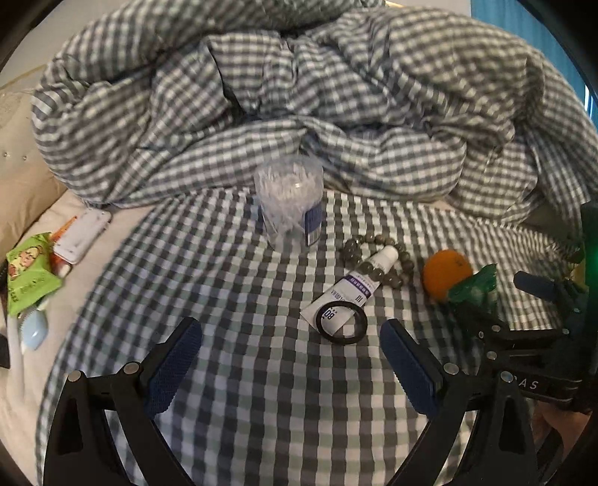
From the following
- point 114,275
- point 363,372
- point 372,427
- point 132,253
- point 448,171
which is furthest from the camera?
point 448,171

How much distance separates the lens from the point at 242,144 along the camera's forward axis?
0.262 m

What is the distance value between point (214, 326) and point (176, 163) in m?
0.223

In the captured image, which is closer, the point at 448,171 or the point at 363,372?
the point at 363,372

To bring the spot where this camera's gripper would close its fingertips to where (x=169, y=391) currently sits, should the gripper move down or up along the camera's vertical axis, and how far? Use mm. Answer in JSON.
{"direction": "down", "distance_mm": 19}

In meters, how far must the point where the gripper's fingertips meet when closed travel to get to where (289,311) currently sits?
0.060

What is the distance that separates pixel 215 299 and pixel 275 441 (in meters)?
0.130

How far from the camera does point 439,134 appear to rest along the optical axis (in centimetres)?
24.6

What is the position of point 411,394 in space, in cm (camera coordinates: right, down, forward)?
(4.8, 5.5, 7.0)

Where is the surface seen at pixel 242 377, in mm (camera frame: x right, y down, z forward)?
(-34, 87, 146)

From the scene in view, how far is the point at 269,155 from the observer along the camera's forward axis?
0.267 metres

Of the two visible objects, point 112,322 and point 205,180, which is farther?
point 205,180

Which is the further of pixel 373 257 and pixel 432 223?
pixel 432 223

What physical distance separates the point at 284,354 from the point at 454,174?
1.069 feet

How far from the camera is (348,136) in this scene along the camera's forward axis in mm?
281

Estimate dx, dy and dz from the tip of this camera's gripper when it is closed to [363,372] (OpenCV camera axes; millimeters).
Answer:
(53, 50, 16)

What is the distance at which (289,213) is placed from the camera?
20.2 centimetres

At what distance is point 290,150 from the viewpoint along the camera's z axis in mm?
271

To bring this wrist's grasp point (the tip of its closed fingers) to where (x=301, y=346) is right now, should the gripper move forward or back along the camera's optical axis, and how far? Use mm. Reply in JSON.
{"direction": "forward", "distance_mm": 34}

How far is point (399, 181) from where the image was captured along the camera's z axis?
27.2 cm

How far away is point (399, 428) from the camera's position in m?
0.114

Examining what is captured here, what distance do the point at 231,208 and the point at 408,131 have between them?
0.266 metres

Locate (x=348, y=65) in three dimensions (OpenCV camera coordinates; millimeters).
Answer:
(75, -246, 216)

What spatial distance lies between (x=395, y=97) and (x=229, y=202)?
10.03 inches

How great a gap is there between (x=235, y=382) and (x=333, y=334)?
83mm

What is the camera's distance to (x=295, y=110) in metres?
0.271

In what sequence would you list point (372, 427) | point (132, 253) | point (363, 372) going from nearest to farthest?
point (372, 427) → point (363, 372) → point (132, 253)
